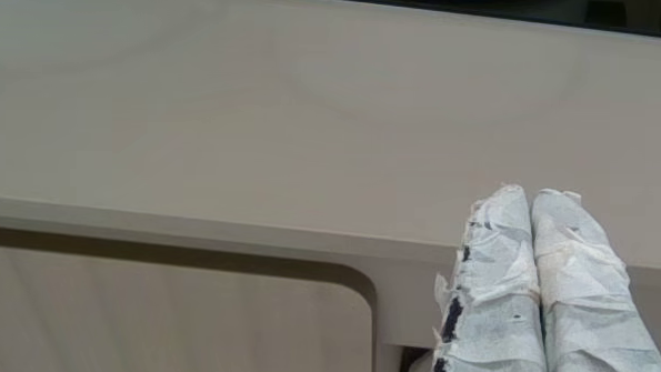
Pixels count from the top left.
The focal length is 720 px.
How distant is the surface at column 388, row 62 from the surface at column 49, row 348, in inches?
Somewhere around 11.6in.
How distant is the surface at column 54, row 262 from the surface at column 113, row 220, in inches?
Somewhere around 2.1in.
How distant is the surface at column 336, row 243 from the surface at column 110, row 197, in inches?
Somewhere around 5.0in.
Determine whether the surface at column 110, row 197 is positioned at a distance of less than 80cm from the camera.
Yep
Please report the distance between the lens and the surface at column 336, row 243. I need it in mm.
397mm, roughly.
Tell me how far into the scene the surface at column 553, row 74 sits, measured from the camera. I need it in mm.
It's about 515mm away.
